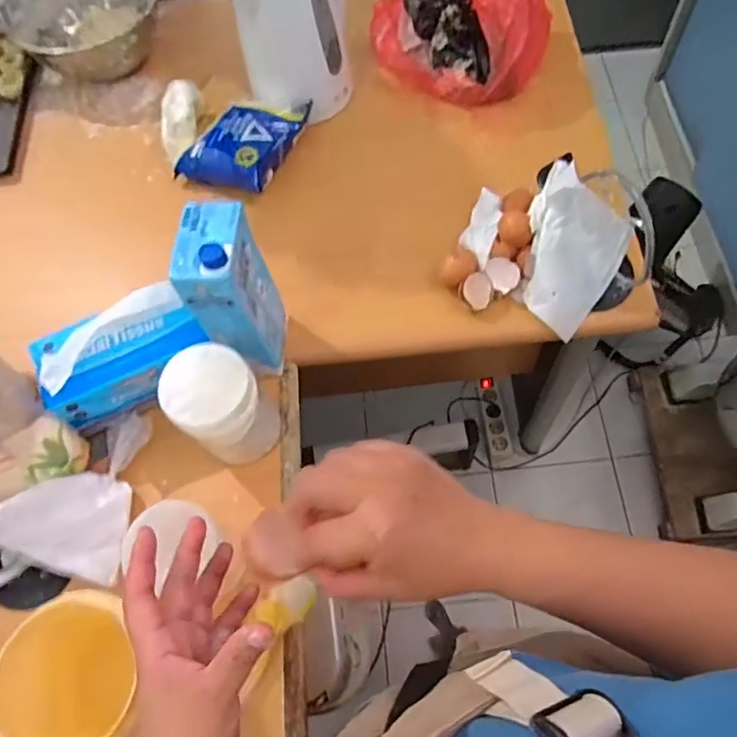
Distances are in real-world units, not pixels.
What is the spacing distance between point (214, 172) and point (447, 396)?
821 millimetres

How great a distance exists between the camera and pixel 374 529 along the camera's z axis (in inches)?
11.56

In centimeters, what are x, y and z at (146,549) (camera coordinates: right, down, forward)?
(-13.6, 11.3, 34.6)

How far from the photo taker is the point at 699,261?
1.542m

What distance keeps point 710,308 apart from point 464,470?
809 millimetres

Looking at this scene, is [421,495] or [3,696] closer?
[421,495]

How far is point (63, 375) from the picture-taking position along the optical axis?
23.36 inches

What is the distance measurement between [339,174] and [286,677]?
2.318 feet

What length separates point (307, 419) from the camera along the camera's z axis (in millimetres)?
1397

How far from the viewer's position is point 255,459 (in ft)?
2.151

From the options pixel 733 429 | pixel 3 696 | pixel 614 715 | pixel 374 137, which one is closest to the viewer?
pixel 614 715

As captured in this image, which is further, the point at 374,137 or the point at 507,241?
the point at 374,137

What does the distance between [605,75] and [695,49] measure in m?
0.353

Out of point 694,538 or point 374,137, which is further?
point 694,538

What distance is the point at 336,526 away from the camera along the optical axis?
29.5 centimetres

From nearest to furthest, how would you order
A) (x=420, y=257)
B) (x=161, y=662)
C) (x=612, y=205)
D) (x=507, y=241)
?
(x=161, y=662) → (x=612, y=205) → (x=507, y=241) → (x=420, y=257)

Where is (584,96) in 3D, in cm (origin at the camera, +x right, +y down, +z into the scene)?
(30.9, -38.1, 82.9)

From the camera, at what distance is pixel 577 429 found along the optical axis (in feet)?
4.577

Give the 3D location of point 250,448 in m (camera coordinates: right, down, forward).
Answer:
(-0.133, 0.094, 0.647)

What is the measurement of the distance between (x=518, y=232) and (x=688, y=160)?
53.54 inches

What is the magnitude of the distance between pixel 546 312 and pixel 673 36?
4.904ft

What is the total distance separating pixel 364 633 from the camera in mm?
1182

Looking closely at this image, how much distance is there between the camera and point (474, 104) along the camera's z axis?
34.24 inches
